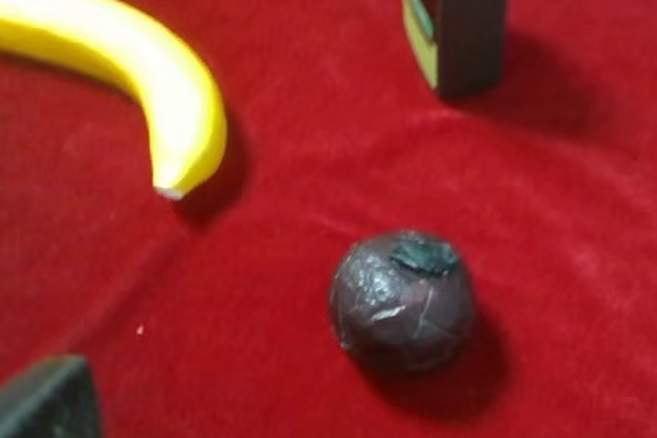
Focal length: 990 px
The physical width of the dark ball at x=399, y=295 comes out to 6 centimeters.
